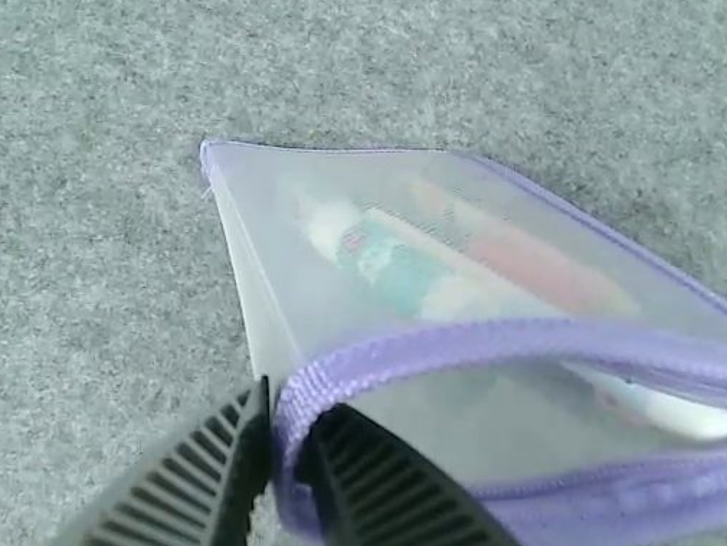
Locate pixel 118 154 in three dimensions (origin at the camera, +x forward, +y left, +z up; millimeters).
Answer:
(293, 112, 54)

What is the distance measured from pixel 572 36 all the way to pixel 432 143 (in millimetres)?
90

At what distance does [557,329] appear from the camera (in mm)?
122

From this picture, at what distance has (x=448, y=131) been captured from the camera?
1.038ft

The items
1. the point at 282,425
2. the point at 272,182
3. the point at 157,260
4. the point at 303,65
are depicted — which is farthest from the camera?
the point at 303,65

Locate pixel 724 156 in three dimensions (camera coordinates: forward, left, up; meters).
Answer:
(0.335, -0.178, 0.057)

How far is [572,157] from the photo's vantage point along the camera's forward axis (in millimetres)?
324

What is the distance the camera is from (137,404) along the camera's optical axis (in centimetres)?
27.8

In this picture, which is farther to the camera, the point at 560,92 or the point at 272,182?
the point at 560,92

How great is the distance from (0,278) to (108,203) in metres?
0.057

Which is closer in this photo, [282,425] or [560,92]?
[282,425]

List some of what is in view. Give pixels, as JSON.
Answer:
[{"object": "green-and-white tube", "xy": [406, 270]}, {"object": "red-orange pen", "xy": [527, 255]}]

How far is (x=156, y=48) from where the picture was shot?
30.2 centimetres

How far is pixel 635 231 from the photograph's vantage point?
0.322m

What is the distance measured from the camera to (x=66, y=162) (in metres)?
0.289

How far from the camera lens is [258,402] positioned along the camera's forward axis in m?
0.125

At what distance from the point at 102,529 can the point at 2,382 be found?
220 mm

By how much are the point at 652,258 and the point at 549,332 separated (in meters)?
0.224
